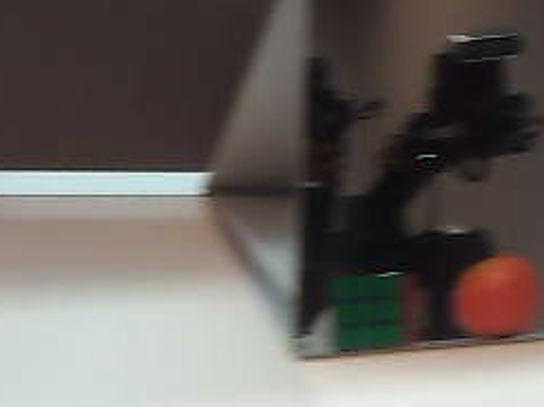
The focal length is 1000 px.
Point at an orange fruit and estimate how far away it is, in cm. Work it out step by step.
Pixel: (496, 299)
Opposite edges: (496, 255), (496, 335)
Apparent size = 335 - 255 = 80 px
Real size ≈ 4.6 cm
Distance = focal length * real size / apparent size = 1000 * 4.6 / 80 = 57.5 cm
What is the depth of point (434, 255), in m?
0.551
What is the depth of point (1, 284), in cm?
55.3
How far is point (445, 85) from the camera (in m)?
0.525
